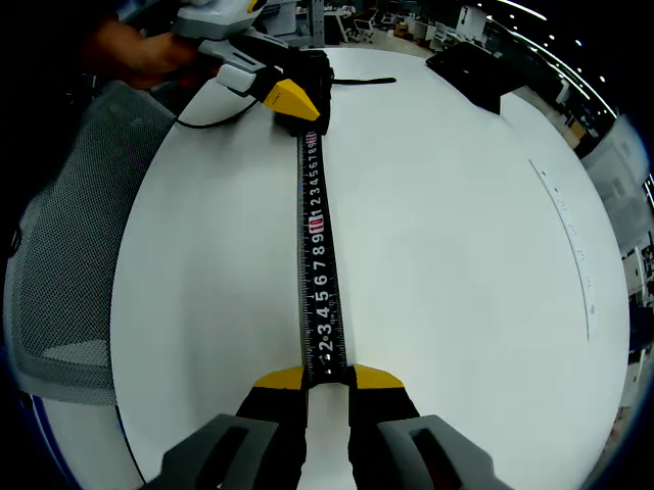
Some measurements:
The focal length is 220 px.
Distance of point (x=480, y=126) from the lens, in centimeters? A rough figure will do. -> 22 cm
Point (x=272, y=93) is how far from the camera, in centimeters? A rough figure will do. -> 14 cm
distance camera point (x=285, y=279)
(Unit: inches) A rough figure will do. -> 6 in
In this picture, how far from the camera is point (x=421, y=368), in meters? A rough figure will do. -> 0.13 m
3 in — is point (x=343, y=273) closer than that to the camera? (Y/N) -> N
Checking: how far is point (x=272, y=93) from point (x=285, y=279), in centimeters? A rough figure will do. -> 16 cm
